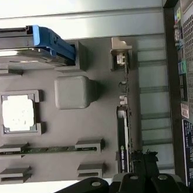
**Which is farther from the spot the photo was taken from, the point at (88, 68) or the gpu @ (122, 135)? Return JSON.**
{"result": "point at (88, 68)"}

**Compare the depth of the point at (171, 169) and the point at (120, 110); which is closer to the camera? Return JSON.**
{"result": "point at (120, 110)"}

**Which of these is closer to the viewer: the point at (15, 52) or the point at (166, 1)? Return JSON.**
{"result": "point at (15, 52)"}

**Give the depth of the point at (32, 37) relative to the camera. I need it in centimetres. Return JSON.**
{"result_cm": 19.9}

**Quick one: depth of the point at (1, 165) in centimetres? Return JSON.**
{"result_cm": 36.8}

